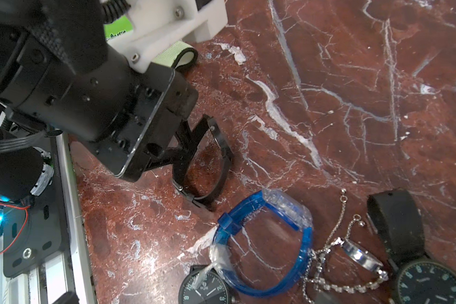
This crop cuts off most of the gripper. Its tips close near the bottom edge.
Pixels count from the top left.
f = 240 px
<question>Is the black watch at column 432, row 296 positioned to the left or right of the gripper in this frame? Return JSON.</question>
<answer>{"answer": "right"}</answer>
<question>What's the forward offset of the black watch at column 432, row 296 from the fingertips along the tool axis in millimetres? Return JSON.</question>
<answer>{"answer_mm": 39}</answer>
